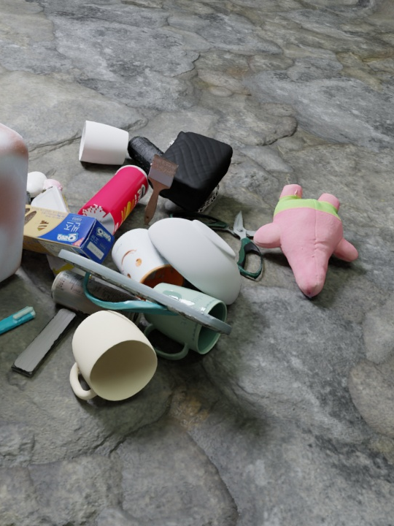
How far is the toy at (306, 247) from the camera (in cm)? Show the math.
Edges: (285, 185), (356, 260)
True size ≈ 18.2 cm
Apparent size = sqrt((356 - 285)^2 + (260 - 185)^2) = 103 px
Focal length ≈ 670 px
Distance from the camera = focal length * true size / apparent size = 670 * 18.2 / 103 = 118.4 cm
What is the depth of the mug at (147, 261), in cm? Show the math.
Edges: (138, 228), (181, 286)
True size ≈ 11.5 cm
Apparent size = sqrt((181 - 138)^2 + (286 - 228)^2) = 72 px
Distance from the camera = focal length * true size / apparent size = 670 * 11.5 / 72 = 107.0 cm
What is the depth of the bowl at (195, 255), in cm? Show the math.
Edges: (156, 221), (236, 298)
True size ≈ 17.5 cm
Apparent size = sqrt((236 - 156)^2 + (298 - 221)^2) = 111 px
Distance from the camera = focal length * true size / apparent size = 670 * 17.5 / 111 = 105.6 cm
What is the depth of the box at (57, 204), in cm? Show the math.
Edges: (45, 180), (71, 268)
True size ≈ 15.5 cm
Apparent size = sqrt((71 - 45)^2 + (268 - 180)^2) = 92 px
Distance from the camera = focal length * true size / apparent size = 670 * 15.5 / 92 = 112.9 cm
